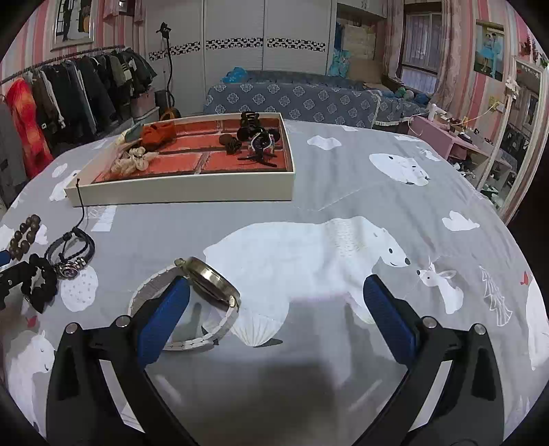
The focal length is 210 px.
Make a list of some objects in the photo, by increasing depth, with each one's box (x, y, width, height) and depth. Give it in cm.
wristwatch with white strap: [128, 257, 112, 94]; 11.9 cm
white storage box: [65, 113, 230, 94]; 21.3 cm
beige scrunchie: [110, 146, 48, 30]; 26.7 cm
orange scrunchie: [141, 122, 36, 28]; 31.4 cm
pink desk: [408, 116, 75, 44]; 112.3 cm
white storage box: [134, 106, 26, 19]; 242.2 cm

